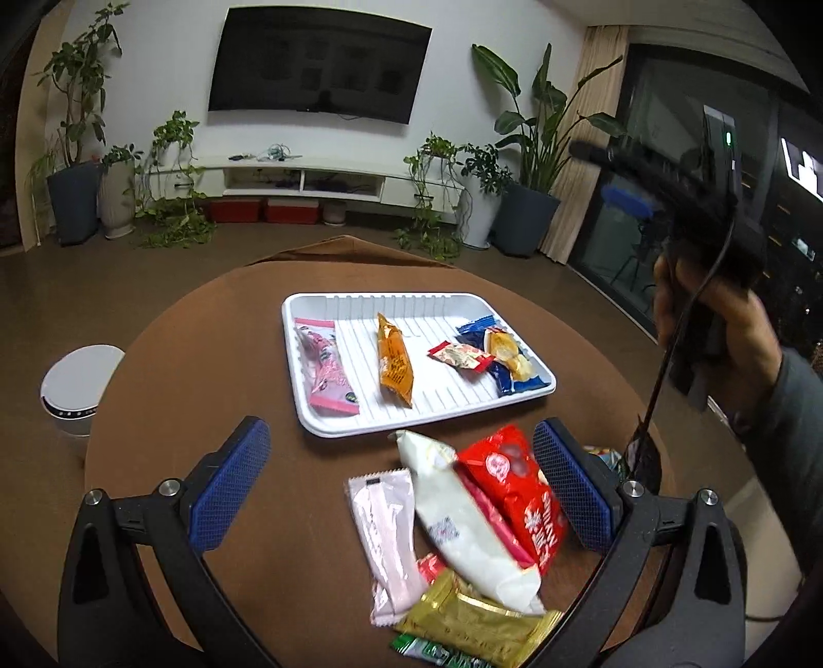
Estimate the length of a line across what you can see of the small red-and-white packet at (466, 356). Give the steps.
Real size ≈ 7.5 cm
Endpoints: (432, 348), (491, 363)
Apparent size = √((491 - 432)² + (363 - 348)²) = 61 px
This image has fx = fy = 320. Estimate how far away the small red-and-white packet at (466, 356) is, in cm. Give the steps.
Distance from the camera = focal length × real size / apparent size = 320 × 7.5 / 61 = 39.3 cm
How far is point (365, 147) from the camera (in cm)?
188.8
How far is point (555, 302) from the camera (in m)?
1.847
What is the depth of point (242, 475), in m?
0.082
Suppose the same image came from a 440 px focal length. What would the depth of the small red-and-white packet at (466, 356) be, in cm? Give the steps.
Distance from the camera = focal length × real size / apparent size = 440 × 7.5 / 61 = 54.1 cm
